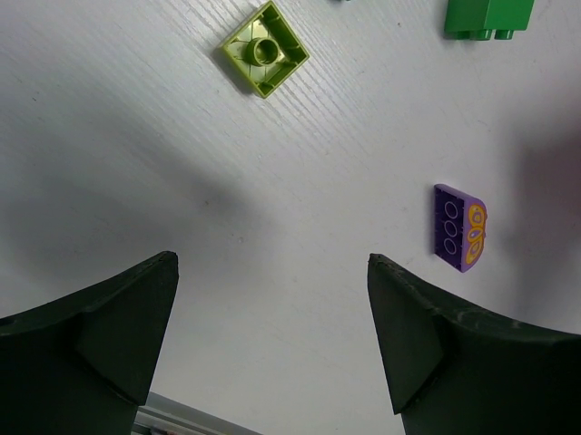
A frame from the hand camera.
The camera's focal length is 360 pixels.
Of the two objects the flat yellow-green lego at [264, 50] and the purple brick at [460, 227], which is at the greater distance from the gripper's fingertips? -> The purple brick.
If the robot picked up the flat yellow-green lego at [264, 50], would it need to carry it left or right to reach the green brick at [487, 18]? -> Right.
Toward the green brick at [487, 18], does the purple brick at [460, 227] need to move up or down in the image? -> Up.
